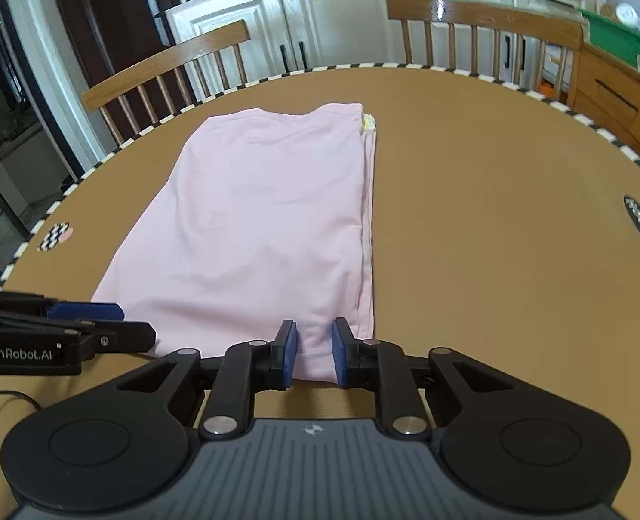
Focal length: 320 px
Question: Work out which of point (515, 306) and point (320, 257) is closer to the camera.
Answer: Point (515, 306)

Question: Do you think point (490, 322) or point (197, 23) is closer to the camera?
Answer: Point (490, 322)

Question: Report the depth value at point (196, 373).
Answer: About 8.3 cm

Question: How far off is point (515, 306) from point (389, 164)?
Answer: About 17.2 cm

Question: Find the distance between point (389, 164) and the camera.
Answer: About 28.2 cm

